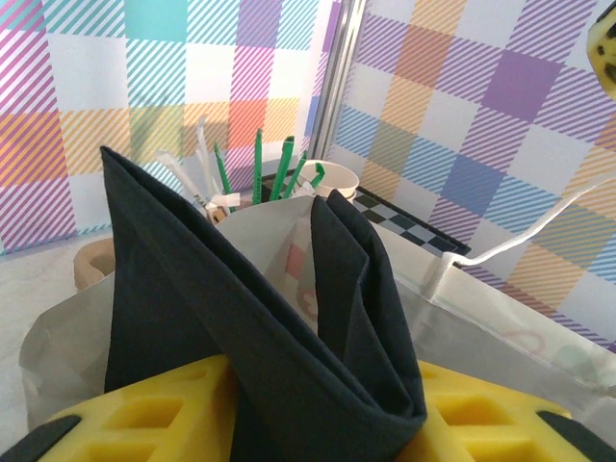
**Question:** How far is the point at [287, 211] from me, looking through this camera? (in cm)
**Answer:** The distance between the lens and the point at [287, 211] is 17.0cm.

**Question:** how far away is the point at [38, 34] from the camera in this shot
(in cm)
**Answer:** The depth of the point at [38, 34] is 40.9cm.

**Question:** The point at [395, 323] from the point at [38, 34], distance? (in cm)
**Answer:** The point at [395, 323] and the point at [38, 34] sit about 51.0cm from each other.

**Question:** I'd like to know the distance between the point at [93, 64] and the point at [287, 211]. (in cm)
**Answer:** A straight line from the point at [93, 64] to the point at [287, 211] would be 43.3cm long.

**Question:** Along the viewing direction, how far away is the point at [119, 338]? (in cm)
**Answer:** Judging by eye, the point at [119, 338] is 11.9cm from the camera.

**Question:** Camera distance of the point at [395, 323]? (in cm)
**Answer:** From where the picture was taken, the point at [395, 323] is about 7.6cm away.

